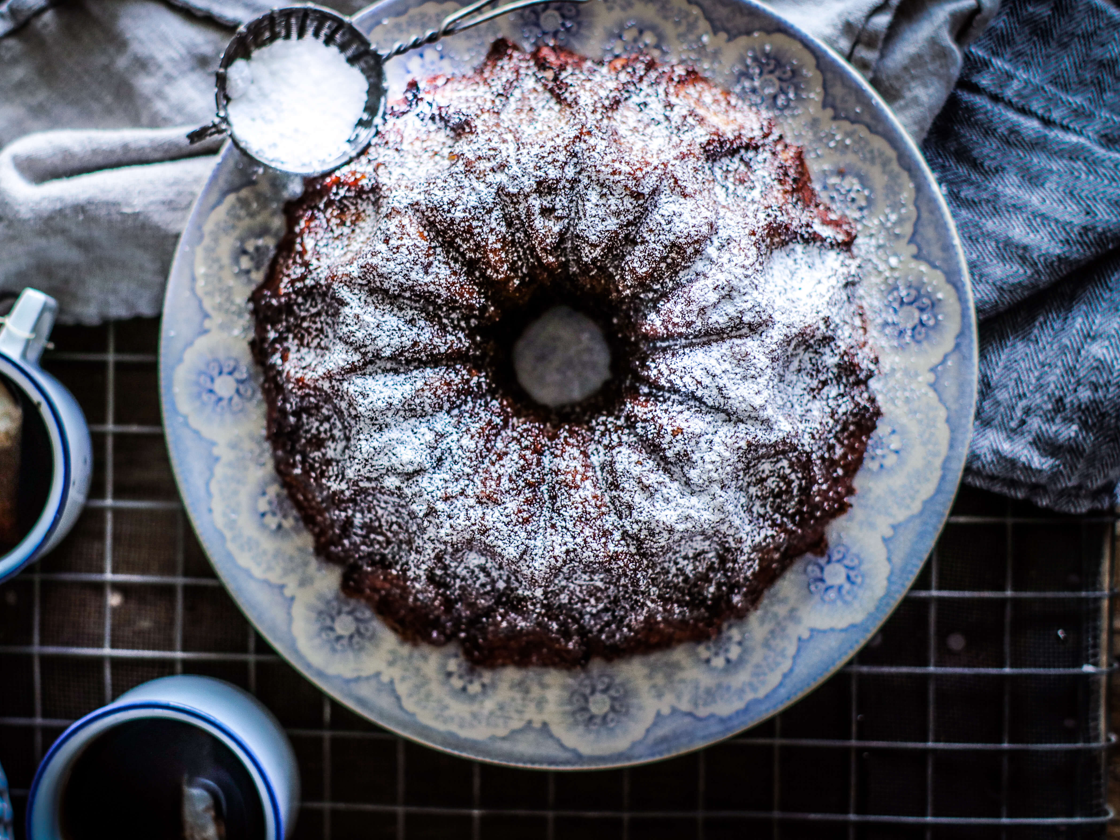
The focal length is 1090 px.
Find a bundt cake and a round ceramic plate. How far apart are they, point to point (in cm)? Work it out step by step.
Bundt cake: at (607, 458), depth ≈ 39.2 cm
Round ceramic plate: at (797, 601), depth ≈ 41.6 cm
Offset in the image plane ≈ 9.5 cm
Depth offset = 41.6 - 39.2 = 2.4 cm
Distance = √(offset in the image plane² + depth offset²) = √(9.5² + 2.4²) = 9.8 cm
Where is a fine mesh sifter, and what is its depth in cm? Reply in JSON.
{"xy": [353, 57], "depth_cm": 40.7}
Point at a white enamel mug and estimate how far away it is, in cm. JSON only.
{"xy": [13, 368], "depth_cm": 40.9}
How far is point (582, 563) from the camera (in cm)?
38.7
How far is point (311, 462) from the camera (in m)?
0.40
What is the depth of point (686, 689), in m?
0.42
